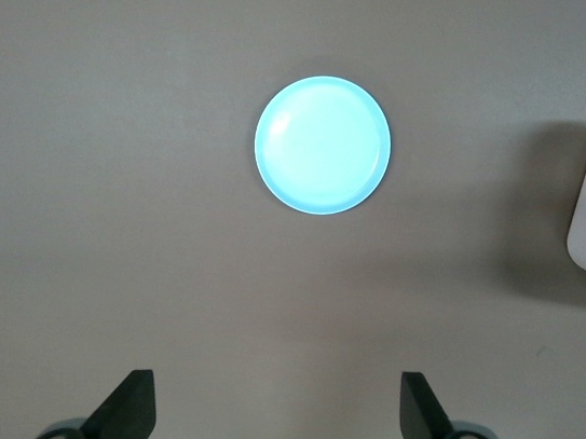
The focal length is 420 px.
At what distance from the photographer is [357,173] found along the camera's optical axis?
591 millimetres

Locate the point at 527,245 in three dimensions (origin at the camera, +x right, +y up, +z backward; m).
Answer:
(0.341, -0.038, -0.596)

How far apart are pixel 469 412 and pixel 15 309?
74.6cm

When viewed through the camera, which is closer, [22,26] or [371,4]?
[371,4]

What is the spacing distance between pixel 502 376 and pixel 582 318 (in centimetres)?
14.7

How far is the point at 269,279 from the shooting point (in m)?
0.632

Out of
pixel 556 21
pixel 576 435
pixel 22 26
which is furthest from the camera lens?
pixel 576 435

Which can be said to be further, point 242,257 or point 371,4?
point 242,257

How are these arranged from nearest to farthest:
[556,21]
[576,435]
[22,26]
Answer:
[556,21]
[22,26]
[576,435]

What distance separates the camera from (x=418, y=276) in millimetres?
615

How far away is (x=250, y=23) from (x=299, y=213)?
0.873 ft

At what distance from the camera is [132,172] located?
24.38 inches

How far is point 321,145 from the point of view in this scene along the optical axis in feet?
1.926

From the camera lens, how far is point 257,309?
64.1 centimetres

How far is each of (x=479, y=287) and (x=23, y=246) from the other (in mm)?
699

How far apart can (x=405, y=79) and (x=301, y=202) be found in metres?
0.219

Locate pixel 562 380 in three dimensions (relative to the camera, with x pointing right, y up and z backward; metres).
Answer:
(0.421, -0.251, -0.626)

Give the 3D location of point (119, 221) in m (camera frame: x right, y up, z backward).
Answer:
(-0.261, -0.004, -0.633)

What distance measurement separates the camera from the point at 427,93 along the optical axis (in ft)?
1.877

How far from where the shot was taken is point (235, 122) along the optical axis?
597 mm

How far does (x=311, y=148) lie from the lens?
58.8 cm

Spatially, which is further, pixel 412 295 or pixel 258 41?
pixel 412 295

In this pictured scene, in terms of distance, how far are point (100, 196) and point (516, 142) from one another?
602mm
